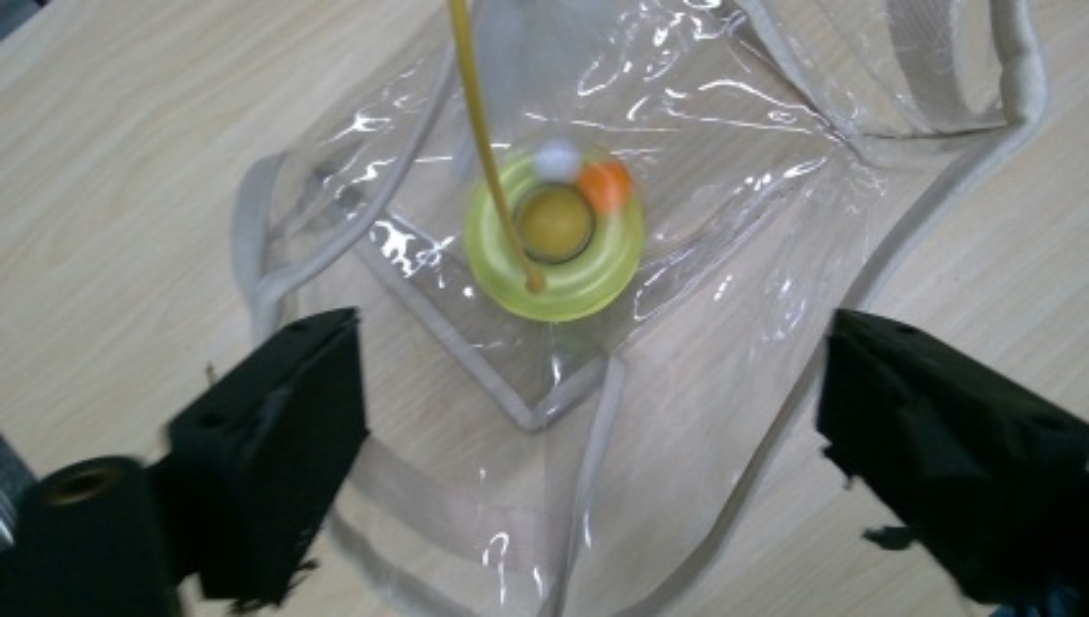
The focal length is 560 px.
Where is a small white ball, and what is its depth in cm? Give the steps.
Pixel: (558, 160)
Edges: (535, 161), (581, 161)
Size in the image = 581 - 535 = 46 px
Real size ≈ 2.2 cm
Distance = focal length * real size / size in the image = 560 * 2.2 / 46 = 26.8 cm
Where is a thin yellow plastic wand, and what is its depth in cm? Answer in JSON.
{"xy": [502, 199], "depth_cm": 26.4}
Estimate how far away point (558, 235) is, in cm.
26.1
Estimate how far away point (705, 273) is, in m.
0.312
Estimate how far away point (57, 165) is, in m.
0.310
